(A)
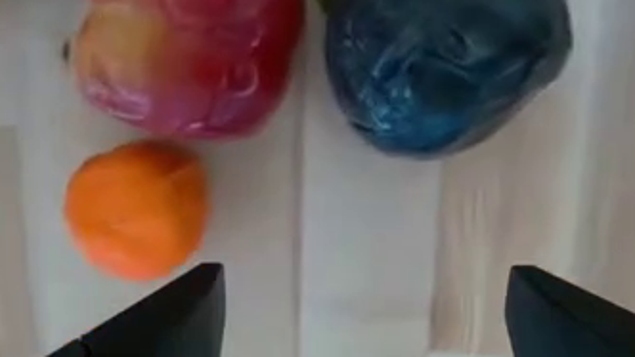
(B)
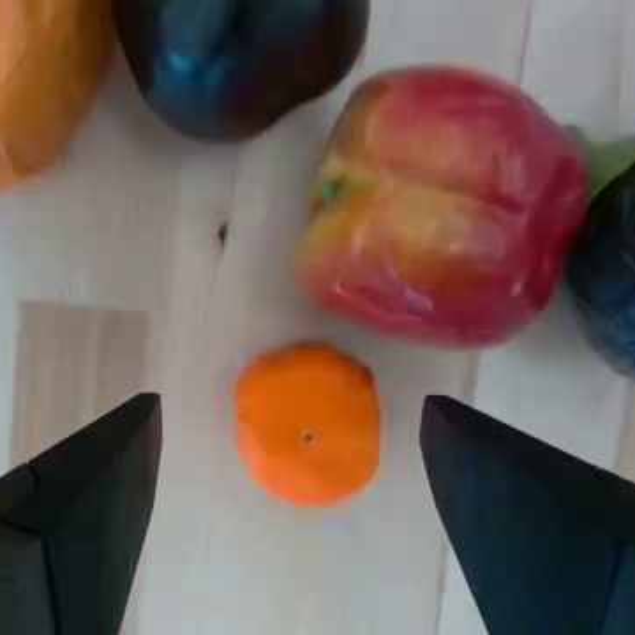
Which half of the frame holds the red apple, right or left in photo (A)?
left

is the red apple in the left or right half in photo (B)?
right

